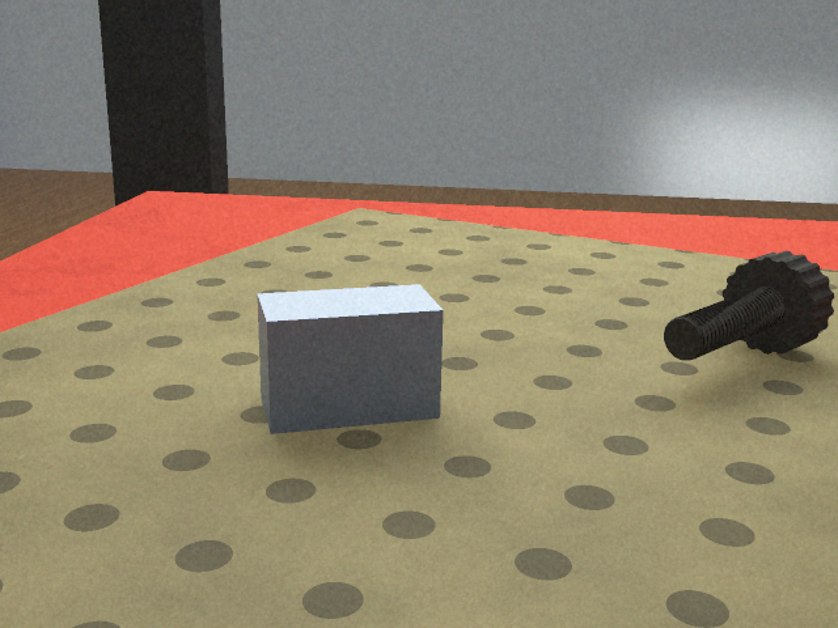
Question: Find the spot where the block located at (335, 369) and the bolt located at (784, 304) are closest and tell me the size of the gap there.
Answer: 0.11 m

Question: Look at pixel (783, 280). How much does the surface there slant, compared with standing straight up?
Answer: 0 degrees

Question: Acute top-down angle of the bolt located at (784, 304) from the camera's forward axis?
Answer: 47 degrees

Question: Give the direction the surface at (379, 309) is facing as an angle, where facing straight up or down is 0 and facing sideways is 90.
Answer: 2 degrees

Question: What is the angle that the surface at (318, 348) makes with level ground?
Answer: 90 degrees

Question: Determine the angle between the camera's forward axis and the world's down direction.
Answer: 72 degrees

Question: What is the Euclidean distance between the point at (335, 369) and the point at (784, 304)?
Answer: 0.22 m

